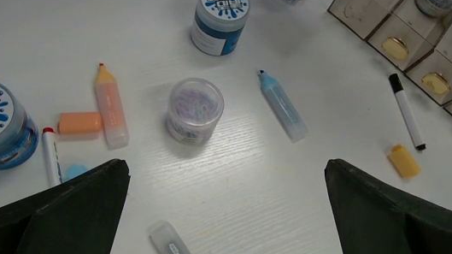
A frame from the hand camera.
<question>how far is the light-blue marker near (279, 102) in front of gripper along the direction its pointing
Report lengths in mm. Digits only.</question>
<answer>214</answer>
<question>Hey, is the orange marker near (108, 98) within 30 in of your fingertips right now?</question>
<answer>yes</answer>
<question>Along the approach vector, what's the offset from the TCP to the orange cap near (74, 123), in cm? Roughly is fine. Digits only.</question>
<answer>14</answer>
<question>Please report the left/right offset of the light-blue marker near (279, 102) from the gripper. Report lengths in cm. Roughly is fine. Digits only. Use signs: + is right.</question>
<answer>6</answer>
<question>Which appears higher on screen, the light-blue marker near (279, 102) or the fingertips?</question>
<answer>the light-blue marker near (279, 102)</answer>
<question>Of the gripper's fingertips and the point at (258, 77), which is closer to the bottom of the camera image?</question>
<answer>the gripper's fingertips</answer>
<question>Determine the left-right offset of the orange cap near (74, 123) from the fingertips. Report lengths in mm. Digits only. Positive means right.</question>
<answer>-163</answer>
